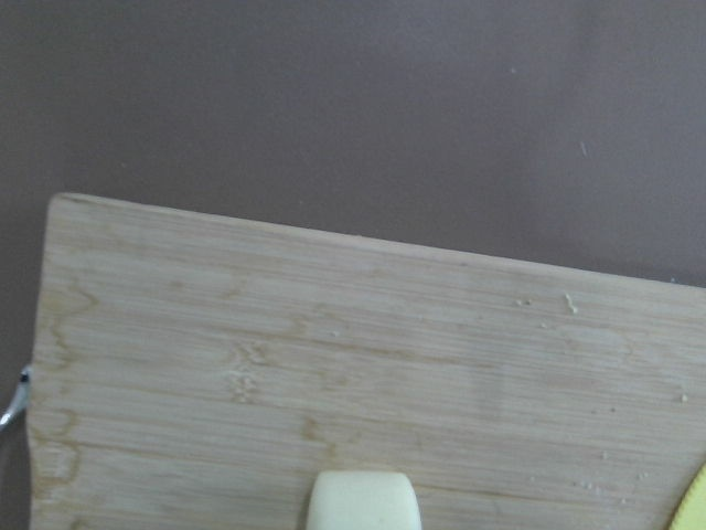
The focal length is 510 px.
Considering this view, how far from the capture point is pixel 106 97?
18.3cm

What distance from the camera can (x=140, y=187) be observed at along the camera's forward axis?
0.616 ft

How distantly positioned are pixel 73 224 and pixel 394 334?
121mm

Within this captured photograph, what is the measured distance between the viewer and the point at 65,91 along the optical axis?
18.2cm

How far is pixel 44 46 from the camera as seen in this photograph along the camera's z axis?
18.0cm

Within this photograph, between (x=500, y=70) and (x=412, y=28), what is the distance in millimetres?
37

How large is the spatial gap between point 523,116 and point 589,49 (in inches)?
1.38

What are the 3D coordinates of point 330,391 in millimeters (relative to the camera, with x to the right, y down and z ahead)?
(-9, 48, 190)

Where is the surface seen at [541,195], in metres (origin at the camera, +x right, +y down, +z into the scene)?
(0.073, -0.026, 0.201)

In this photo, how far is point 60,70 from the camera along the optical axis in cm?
18.1

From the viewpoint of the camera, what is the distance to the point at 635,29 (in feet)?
0.636

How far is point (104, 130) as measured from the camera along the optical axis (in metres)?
0.184

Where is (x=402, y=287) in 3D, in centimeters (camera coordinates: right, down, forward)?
(1.8, 0.9, 19.0)

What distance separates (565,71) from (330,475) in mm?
174

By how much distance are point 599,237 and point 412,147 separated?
0.276 feet

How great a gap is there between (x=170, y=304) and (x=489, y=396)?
12.4cm

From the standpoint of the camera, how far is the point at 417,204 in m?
0.197

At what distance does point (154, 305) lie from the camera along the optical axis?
0.183 m
